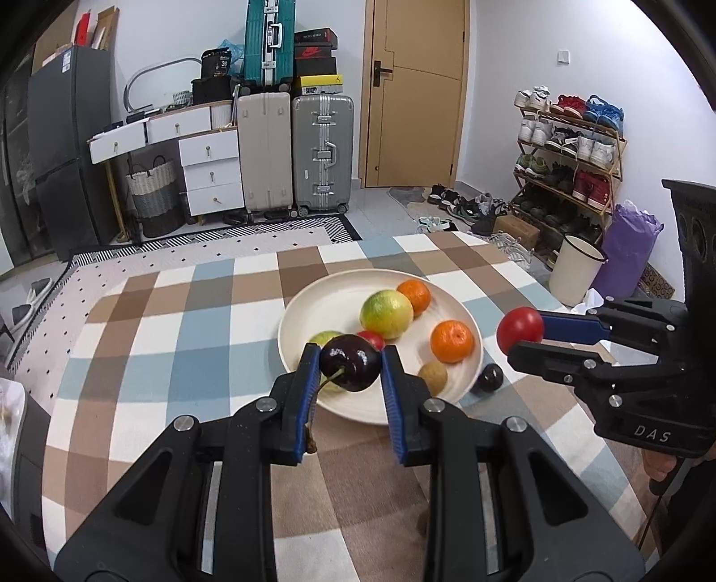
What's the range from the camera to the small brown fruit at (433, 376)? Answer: 213 mm.
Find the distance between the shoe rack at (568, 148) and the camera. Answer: 978 mm.
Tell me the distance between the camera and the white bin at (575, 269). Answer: 948 mm.
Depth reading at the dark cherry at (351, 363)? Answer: 112 mm.
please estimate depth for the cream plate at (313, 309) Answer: 300 mm.
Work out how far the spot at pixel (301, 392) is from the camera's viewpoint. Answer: 94 mm.
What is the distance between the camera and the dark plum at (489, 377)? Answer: 219 mm.
